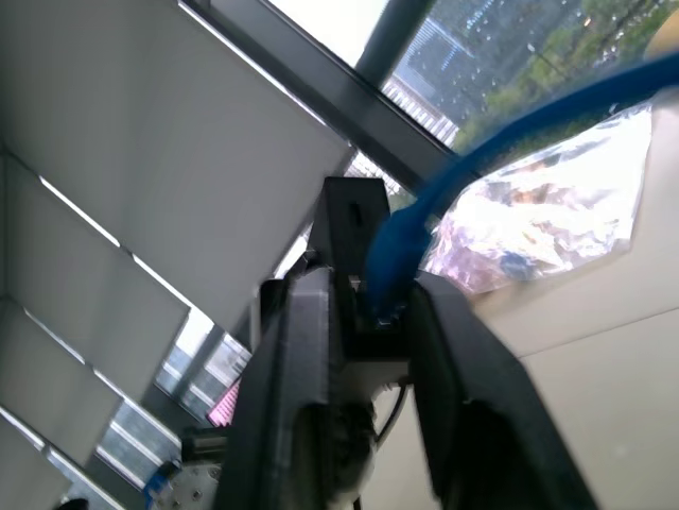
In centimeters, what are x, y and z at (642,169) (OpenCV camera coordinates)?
(28.1, -7.8, 37.8)

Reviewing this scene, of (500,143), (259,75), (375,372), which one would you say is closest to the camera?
(500,143)

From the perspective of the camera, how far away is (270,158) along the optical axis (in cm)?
115.8

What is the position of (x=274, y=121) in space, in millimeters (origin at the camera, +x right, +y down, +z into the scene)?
(-159, -354, 1112)

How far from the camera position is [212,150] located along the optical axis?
1.18 meters

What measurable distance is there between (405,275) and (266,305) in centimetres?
15.1

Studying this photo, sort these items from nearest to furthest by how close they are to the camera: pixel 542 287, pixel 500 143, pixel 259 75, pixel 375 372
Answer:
1. pixel 500 143
2. pixel 375 372
3. pixel 542 287
4. pixel 259 75

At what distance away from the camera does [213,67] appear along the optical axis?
3.524ft

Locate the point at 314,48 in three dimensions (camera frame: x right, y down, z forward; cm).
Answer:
(-5.3, -55.7, 112.4)

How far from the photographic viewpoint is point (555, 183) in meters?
0.45

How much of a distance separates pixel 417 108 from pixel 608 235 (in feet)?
3.09

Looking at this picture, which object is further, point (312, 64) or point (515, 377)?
point (312, 64)

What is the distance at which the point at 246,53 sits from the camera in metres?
1.06

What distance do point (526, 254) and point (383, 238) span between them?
0.40 m

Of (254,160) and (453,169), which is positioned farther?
(254,160)

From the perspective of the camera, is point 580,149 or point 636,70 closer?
point 636,70

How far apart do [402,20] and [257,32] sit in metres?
0.36

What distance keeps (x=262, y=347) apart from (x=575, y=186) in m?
0.45

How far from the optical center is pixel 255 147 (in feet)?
3.78

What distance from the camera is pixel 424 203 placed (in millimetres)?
70

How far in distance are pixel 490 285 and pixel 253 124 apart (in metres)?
0.86

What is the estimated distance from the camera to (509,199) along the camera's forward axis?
1.652ft

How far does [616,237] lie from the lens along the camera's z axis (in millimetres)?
356
